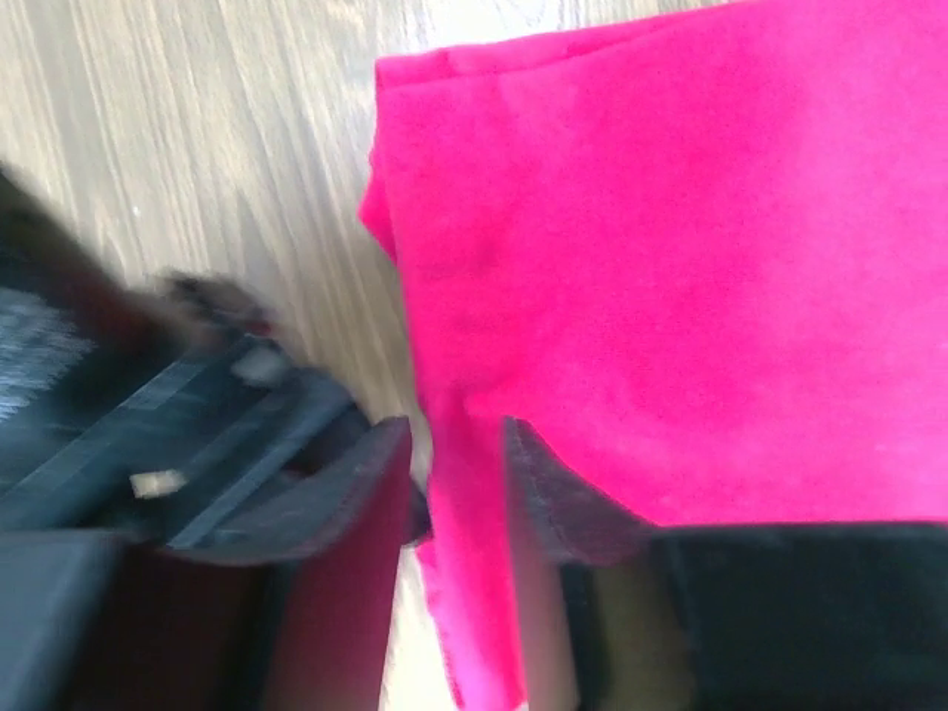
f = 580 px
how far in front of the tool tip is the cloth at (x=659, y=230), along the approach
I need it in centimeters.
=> About 6.8 cm, forward only.
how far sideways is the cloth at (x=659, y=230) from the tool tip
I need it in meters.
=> Looks like 0.064 m right.
